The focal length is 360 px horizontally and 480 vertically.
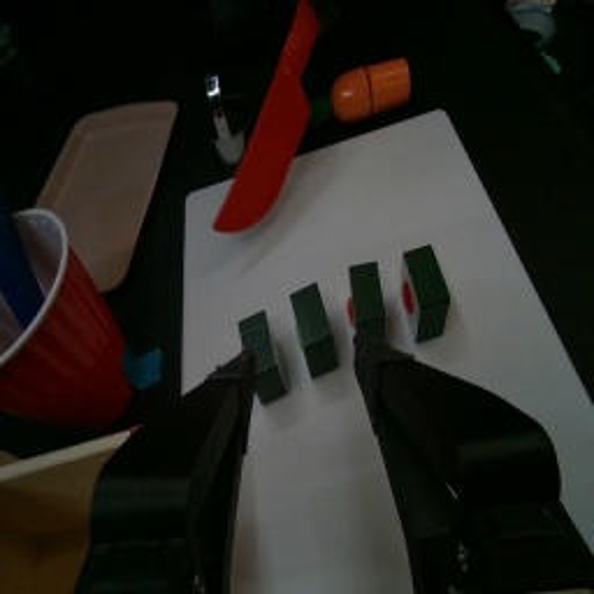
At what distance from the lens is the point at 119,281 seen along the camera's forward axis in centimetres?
30.9

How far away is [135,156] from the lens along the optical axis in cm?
39.0

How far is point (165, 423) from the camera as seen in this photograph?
0.290 ft

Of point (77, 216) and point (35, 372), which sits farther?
point (77, 216)

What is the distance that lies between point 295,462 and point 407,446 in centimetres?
12.1

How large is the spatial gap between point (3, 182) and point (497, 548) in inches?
21.85

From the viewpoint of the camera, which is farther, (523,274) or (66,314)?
(523,274)

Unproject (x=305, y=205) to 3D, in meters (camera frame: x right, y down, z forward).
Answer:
(0.006, -0.064, 0.310)

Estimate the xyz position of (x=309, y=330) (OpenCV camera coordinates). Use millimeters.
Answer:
(8, 13, 222)

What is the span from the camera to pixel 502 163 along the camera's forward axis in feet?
0.940

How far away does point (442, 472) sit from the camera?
0.269 ft

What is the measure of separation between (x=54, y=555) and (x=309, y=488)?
0.533 ft

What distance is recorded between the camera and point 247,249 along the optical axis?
0.303 meters

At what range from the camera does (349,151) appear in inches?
12.82

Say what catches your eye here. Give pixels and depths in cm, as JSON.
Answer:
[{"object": "white cutting board", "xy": [488, 349], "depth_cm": 22.8}]

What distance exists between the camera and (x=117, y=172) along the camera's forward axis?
0.386 m

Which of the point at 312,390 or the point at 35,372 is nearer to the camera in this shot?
the point at 35,372

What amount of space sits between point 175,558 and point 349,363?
0.607 ft
